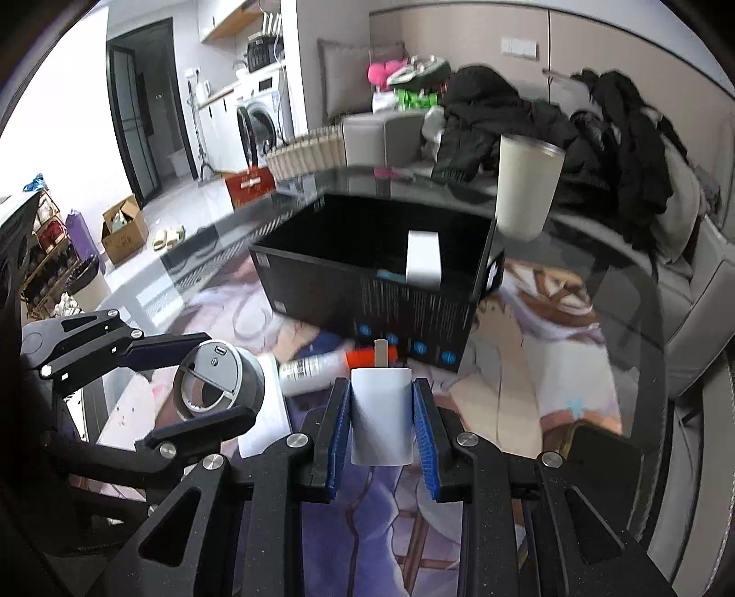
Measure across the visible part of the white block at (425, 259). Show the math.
Actual size ≈ 2.3 cm
Edges: (406, 258), (440, 260)
Apparent size = √((440 − 406)² + (260 − 258)²) = 34 px
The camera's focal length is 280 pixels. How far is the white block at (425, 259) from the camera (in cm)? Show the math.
Distance from the camera = focal length × actual size ÷ apparent size = 280 × 2.3 ÷ 34 = 18.9 cm
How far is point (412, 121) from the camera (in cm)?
76.0
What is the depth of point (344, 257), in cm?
29.8
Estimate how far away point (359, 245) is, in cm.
29.6
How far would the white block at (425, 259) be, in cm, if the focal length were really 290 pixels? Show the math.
Distance from the camera = focal length × actual size ÷ apparent size = 290 × 2.3 ÷ 34 = 19.6 cm
